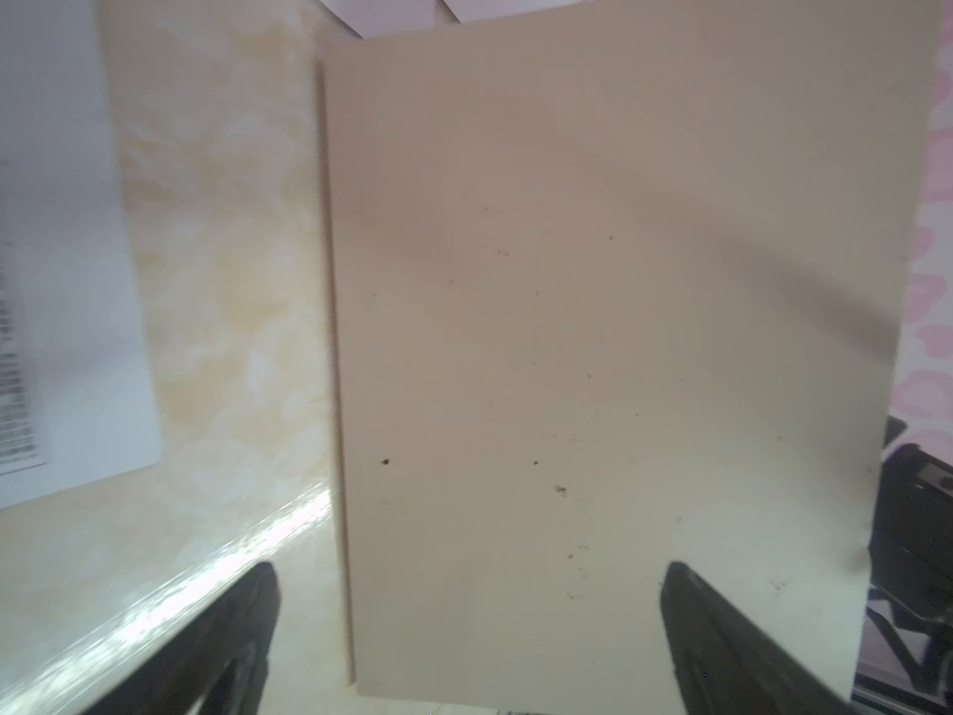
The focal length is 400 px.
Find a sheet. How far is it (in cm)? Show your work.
Position in the image: (625, 185)
Edge pixels: (339, 357), (893, 357)
Size in the image = 893 - 339 = 554 px
Real size ≈ 23.1 cm
Depth = focal length · real size / size in the image = 400 · 23.1 / 554 = 16.7 cm
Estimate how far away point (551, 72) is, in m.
0.166
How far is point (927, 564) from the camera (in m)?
0.175
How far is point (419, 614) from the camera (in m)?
0.210
